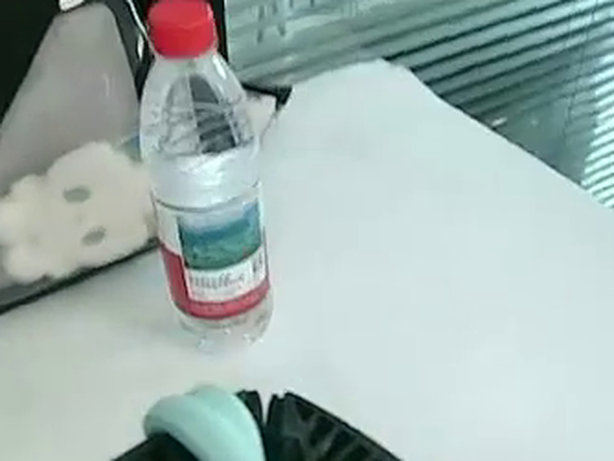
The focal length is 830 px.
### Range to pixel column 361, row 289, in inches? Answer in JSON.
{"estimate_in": 22.6}

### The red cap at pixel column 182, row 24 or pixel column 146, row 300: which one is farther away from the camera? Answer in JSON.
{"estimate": "pixel column 146, row 300"}

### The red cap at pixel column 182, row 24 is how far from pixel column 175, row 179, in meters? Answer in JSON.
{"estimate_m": 0.085}

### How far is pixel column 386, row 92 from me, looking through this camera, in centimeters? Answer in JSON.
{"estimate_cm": 77.9}

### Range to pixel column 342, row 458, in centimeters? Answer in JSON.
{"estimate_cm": 11.1}

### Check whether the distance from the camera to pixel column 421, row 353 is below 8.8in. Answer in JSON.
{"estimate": false}

